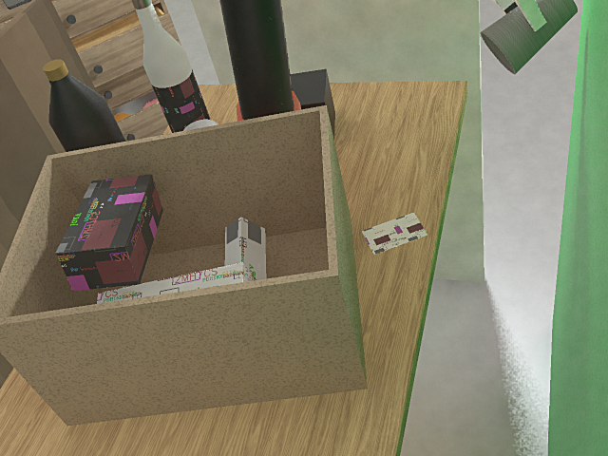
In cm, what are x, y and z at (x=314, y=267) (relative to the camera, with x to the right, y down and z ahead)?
(1.6, 5.8, 99.0)

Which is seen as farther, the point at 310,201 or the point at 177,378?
the point at 310,201

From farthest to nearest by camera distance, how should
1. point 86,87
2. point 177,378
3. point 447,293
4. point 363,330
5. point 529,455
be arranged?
point 447,293 → point 529,455 → point 86,87 → point 363,330 → point 177,378

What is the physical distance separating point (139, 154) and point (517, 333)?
1139mm

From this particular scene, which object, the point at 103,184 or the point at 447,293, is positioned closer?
the point at 103,184

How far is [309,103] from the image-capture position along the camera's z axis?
1.126m

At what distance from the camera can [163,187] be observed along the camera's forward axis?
980 mm

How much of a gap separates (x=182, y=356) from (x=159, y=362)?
3.1 centimetres

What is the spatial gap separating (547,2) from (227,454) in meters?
0.728

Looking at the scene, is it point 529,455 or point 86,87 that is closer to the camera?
point 86,87

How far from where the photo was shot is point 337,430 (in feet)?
2.636

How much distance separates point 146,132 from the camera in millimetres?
2321

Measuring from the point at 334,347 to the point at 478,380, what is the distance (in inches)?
37.98

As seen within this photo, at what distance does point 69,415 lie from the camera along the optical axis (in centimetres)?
86.8

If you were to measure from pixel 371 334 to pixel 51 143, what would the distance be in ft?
2.849

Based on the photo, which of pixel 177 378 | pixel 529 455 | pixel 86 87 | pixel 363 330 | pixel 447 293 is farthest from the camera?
pixel 447 293

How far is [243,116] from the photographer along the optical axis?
988mm

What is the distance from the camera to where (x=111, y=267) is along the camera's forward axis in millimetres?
806

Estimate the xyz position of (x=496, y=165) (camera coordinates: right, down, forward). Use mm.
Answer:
(612, -198, 2134)

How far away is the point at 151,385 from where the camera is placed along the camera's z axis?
820 mm

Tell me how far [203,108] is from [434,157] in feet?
1.387

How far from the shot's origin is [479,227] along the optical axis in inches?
66.01

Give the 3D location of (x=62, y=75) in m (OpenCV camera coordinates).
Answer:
(-0.337, -0.213, 0.936)
